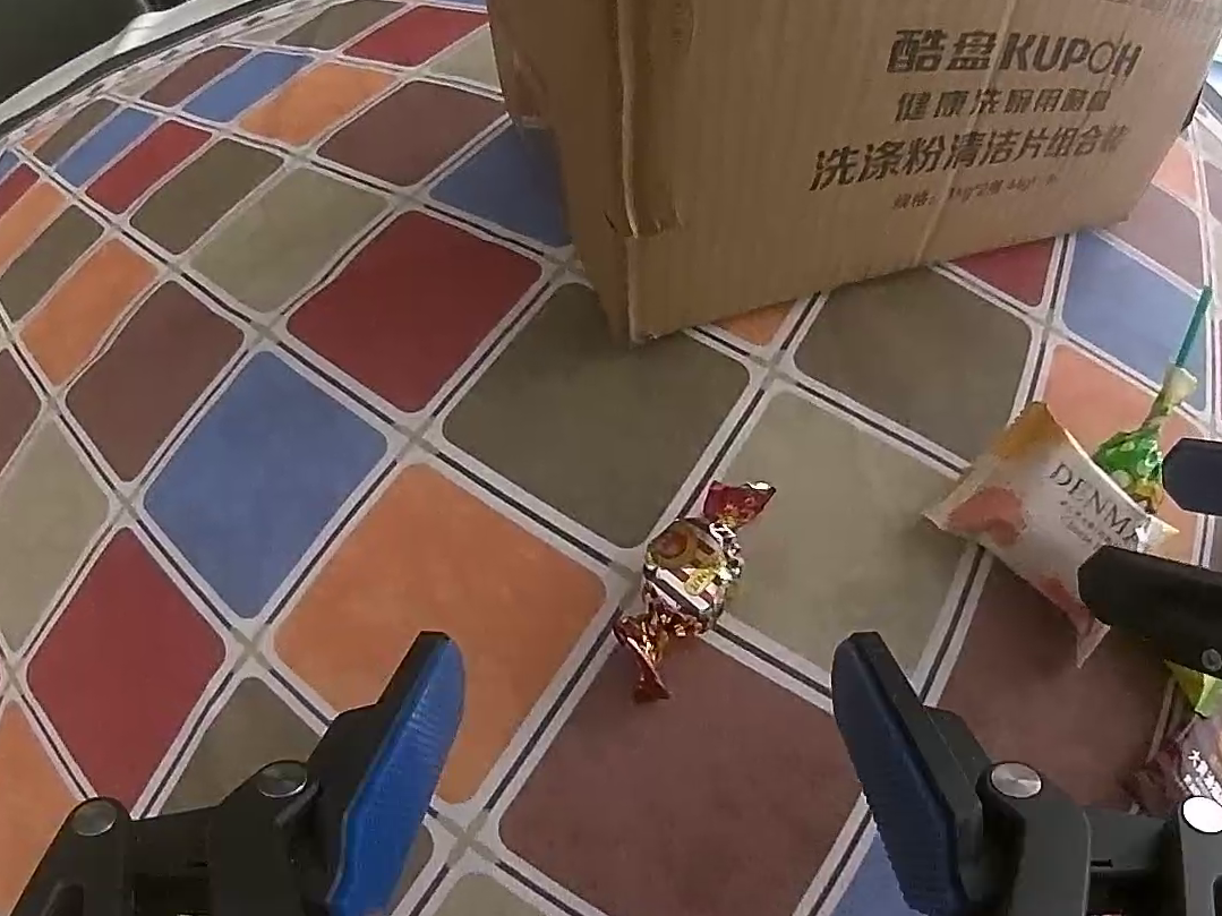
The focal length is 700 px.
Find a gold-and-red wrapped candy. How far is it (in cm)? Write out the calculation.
Position in the image: (689, 580)
Endpoints: (638, 678), (728, 485)
Span in the image = √((728 - 638)² + (678 - 485)²) = 213 px
Physical span ≈ 5.0 cm
Distance = focal length × physical span / span in the image = 700 × 5.0 / 213 = 16.4 cm
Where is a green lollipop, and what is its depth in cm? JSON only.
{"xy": [1137, 454], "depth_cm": 15.9}
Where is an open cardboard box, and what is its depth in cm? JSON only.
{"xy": [827, 34], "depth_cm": 12.2}
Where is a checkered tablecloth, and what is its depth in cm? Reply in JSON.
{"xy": [225, 328], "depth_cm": 21.2}
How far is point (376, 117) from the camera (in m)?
0.272
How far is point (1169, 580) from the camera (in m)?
0.104
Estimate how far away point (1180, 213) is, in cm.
24.7
